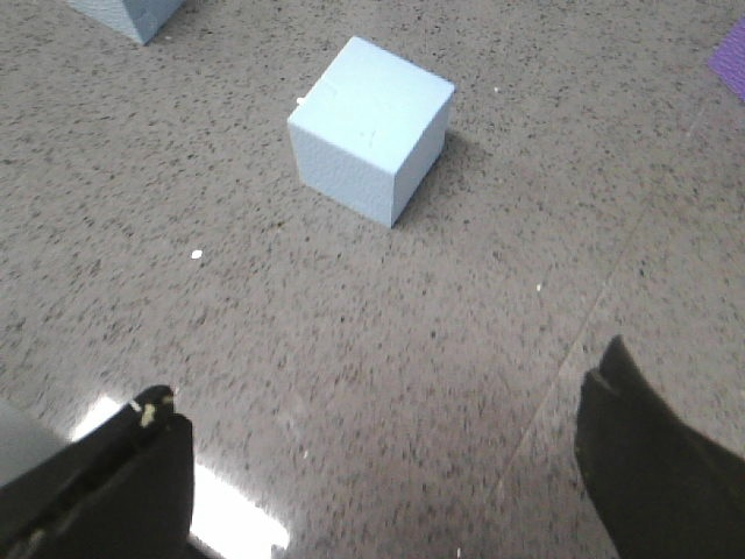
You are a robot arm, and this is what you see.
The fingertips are seventeen centimetres off the table.
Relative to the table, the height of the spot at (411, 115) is six centimetres.
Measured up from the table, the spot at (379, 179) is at five centimetres.
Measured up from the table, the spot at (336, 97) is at six centimetres.
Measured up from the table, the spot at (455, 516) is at zero centimetres.
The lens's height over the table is twenty-nine centimetres.
